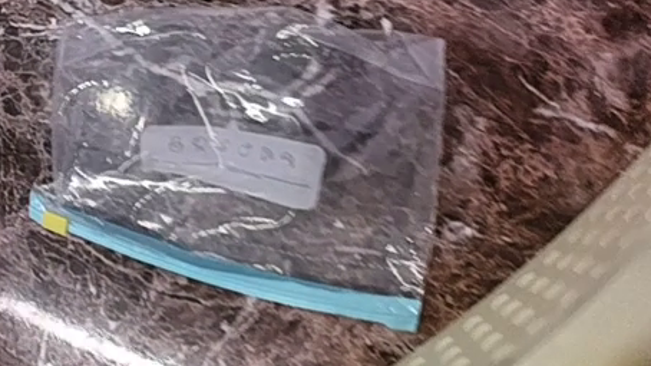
| the bag at (248, 151) breadth | 13.5 centimetres |
| the bag at (248, 151) distance from lens | 21.9 centimetres |
| estimated depth of the blue strip at (396, 312) | 20.7 centimetres |
